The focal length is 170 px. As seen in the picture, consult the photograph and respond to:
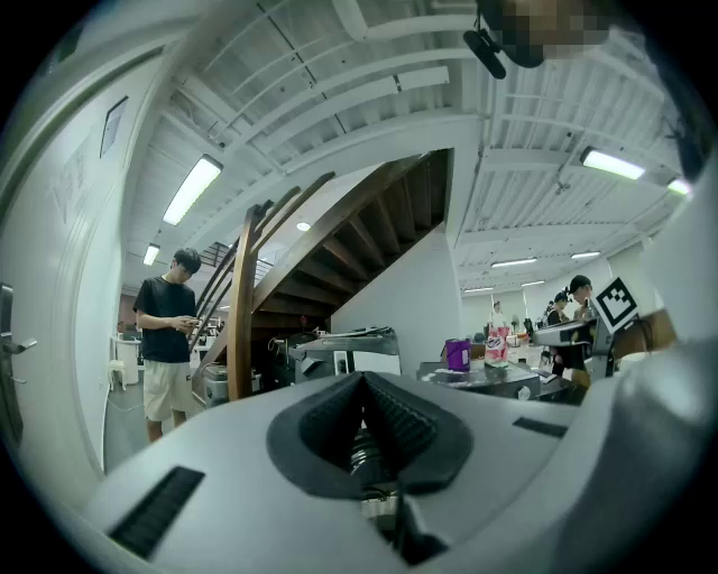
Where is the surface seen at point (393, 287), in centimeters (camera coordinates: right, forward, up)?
(49.6, 222.0, 5.4)

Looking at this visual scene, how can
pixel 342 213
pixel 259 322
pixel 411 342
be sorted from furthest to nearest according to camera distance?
pixel 411 342
pixel 259 322
pixel 342 213

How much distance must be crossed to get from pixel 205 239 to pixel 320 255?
6.627ft

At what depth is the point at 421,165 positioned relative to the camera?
1141mm

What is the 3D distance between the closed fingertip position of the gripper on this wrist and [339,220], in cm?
122.3

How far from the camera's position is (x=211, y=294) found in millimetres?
1624

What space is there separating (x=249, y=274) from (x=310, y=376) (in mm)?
1057

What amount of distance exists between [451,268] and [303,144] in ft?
6.97

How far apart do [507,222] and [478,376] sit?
9.113ft

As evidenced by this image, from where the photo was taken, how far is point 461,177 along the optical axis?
1.19 m

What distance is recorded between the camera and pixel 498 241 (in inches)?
98.46

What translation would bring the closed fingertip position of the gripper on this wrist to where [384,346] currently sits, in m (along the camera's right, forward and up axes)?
(0.161, 0.866, -0.277)

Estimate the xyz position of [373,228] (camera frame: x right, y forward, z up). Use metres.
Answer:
(0.169, 1.602, 0.625)

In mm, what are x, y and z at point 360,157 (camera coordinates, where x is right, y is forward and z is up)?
(37, 1092, 1021)

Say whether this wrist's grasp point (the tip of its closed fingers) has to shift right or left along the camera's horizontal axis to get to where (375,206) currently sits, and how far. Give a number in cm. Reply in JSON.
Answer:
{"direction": "right", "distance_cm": 15.0}

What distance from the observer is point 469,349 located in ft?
2.94

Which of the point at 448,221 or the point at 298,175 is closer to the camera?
the point at 298,175

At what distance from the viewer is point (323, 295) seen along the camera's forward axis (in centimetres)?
202.0

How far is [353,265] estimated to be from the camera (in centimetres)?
182.8

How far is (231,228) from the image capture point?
183.7 cm

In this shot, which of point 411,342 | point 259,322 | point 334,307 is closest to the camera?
point 259,322

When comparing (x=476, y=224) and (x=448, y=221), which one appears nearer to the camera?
(x=448, y=221)

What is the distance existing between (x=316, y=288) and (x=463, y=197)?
1875 mm

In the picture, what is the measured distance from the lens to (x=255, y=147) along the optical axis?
88.2cm

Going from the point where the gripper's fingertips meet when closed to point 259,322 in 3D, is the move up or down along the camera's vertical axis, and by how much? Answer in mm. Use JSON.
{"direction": "down", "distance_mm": 269}

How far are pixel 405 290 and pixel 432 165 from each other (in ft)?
4.78
